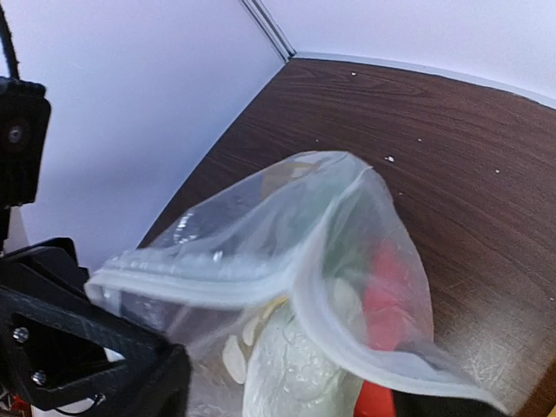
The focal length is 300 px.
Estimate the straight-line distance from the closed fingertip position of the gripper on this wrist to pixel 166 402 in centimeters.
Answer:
4.3

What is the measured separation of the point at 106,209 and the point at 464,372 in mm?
657

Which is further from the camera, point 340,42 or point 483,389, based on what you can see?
point 340,42

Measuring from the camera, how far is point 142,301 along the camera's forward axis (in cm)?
8.6

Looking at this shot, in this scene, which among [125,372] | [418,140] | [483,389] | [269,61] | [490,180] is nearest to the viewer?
[125,372]

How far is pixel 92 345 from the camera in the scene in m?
0.11

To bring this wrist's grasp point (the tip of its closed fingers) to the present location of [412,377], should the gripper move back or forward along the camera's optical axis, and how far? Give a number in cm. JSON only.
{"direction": "back", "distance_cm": 2.1}

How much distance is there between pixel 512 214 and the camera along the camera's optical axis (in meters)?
0.24

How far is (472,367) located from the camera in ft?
0.67

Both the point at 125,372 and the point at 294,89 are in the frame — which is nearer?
the point at 125,372

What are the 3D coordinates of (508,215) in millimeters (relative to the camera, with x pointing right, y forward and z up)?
(239, 247, -9)

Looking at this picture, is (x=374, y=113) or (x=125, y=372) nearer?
(x=125, y=372)

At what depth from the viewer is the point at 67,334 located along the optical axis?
100 millimetres

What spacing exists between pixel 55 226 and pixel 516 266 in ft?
2.48

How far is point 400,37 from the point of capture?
40.7 centimetres

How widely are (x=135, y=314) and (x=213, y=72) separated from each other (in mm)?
599

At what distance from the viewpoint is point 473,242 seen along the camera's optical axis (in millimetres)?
258

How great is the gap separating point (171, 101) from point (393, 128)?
432 millimetres

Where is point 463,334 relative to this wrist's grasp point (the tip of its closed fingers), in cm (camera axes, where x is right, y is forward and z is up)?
(16.8, 13.1, -6.5)

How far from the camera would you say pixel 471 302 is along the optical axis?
23.3 centimetres

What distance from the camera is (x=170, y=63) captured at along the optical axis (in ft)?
1.70

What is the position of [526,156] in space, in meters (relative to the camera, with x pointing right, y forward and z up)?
(0.286, 0.258, 0.058)

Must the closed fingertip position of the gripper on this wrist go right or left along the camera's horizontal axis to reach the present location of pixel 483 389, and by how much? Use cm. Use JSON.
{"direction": "right", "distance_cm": 17.9}

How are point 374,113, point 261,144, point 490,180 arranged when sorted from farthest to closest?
point 261,144 → point 374,113 → point 490,180

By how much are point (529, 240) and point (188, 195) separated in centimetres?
54.5

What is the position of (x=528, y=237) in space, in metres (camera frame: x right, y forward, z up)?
(0.250, 0.225, -0.031)

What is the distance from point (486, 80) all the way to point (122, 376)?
1.639 ft
